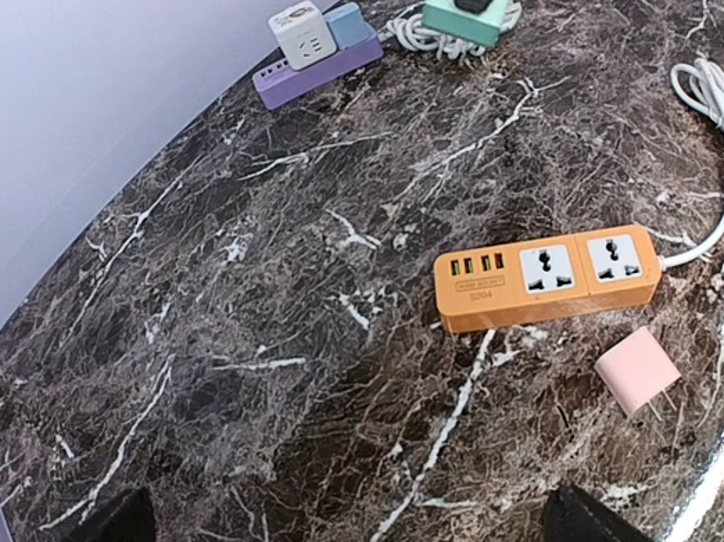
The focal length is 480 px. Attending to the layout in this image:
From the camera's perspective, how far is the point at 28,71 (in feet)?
1.43

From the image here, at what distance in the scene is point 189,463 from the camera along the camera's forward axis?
1.124ft

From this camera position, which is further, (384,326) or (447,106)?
(447,106)

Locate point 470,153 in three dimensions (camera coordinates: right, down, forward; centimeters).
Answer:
(9.9, -10.7, 41.7)

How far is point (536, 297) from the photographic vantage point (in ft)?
0.98

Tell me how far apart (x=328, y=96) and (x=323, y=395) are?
0.35 m

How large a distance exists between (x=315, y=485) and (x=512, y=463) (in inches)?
5.30

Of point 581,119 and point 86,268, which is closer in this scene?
point 581,119

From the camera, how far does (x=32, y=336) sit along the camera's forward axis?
0.48 metres

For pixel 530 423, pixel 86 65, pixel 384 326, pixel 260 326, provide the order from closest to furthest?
pixel 530 423 < pixel 384 326 < pixel 260 326 < pixel 86 65

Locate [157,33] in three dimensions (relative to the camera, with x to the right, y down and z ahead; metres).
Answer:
(-0.265, -0.311, 0.530)

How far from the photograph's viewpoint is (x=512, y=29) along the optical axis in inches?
19.58

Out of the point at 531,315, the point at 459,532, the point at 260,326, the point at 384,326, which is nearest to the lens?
the point at 459,532

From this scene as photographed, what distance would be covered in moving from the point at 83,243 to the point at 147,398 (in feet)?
0.88

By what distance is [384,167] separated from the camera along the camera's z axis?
440 mm

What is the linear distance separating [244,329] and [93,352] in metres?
0.19

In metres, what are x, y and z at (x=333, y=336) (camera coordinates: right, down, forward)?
(-0.022, 0.050, 0.364)

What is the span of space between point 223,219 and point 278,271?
10.1cm

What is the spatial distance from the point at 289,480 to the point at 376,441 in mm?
70

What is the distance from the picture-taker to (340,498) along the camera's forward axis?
0.30m

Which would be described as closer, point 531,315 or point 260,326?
point 531,315

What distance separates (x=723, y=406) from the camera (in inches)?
9.67

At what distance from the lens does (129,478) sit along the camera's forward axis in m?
0.35
